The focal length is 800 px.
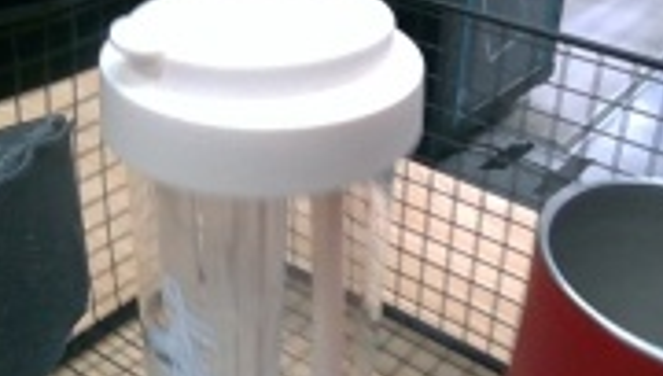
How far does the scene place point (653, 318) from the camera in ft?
0.829

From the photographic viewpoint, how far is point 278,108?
0.186 m

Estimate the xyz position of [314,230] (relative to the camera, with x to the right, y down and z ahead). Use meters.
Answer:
(-0.004, 0.010, 0.204)

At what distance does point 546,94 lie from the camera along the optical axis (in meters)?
2.011

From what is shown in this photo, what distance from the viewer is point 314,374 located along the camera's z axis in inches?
9.15

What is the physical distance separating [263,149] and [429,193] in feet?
1.009

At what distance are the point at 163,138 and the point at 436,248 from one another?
10.90 inches

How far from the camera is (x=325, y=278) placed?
0.702ft

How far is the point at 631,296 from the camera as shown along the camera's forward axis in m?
0.253

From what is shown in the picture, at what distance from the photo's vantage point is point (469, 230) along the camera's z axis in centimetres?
45.7

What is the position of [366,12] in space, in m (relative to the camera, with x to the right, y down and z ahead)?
(0.010, -0.048, 0.215)

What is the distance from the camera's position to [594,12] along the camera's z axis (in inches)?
103.86

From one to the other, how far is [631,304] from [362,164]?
11.4cm

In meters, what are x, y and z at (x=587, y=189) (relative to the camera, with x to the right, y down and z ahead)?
(0.076, 0.001, 0.232)

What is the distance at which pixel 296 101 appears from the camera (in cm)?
18.8

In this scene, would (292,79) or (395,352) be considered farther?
(395,352)

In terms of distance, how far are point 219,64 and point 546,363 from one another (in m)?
0.109

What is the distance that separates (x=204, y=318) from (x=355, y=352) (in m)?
0.045

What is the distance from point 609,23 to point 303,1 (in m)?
2.557
